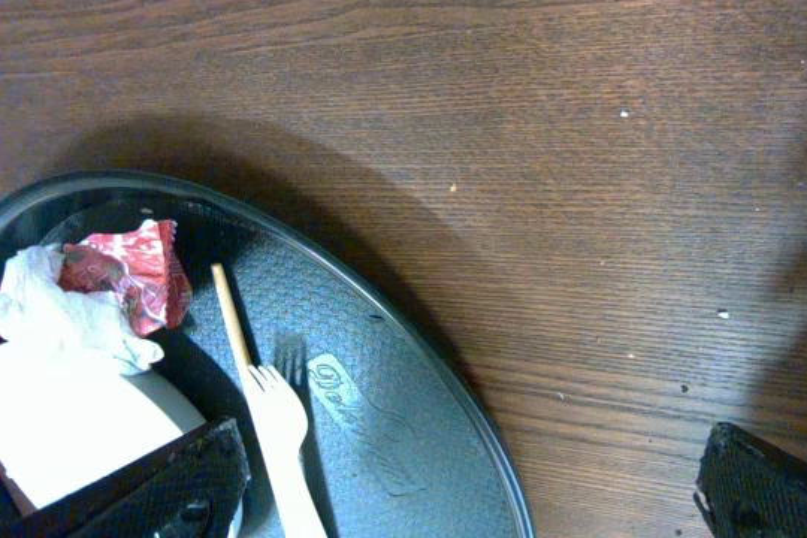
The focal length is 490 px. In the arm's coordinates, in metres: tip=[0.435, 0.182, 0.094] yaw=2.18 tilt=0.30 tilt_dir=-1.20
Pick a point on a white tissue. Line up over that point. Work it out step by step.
White tissue: at (60, 326)
Spot straight below the gripper: (550, 269)
Error right in the picture ≈ -0.237 m
Error up in the picture ≈ -0.047 m
Picture right, in the arm's axes = (cos(yaw), sin(yaw)) = (cos(2.18), sin(2.18)) = (-0.572, 0.820)
Picture up, in the arm's axes = (-sin(yaw), cos(yaw)) = (-0.820, -0.572)
Move = error right × picture right + error up × picture up = -0.237 × (-0.572, 0.820) + (-0.047) × (-0.820, -0.572) = (0.174, -0.167) m
Goal = tip + move = (0.435, 0.182) + (0.174, -0.167) = (0.609, 0.015) m
Length of the move = √(0.174² + (-0.167)²) = 0.241 m
Lined up to begin with (within 0.02 m)? 0.241 ≥ 0.02, so no
